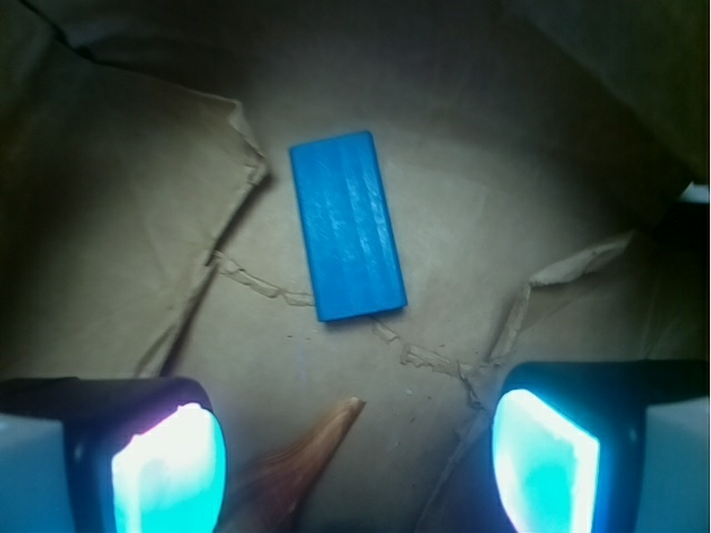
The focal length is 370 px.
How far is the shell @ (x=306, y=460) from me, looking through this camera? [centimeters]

About 12.2 centimeters from the camera.

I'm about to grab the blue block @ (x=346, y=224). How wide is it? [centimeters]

2.9 centimeters or so.

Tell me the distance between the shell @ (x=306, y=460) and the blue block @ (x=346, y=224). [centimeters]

8.0 centimeters or so.

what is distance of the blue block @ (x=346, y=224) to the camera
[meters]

Looks like 0.119 meters.

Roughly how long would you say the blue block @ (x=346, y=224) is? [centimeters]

Looks like 6.1 centimeters.

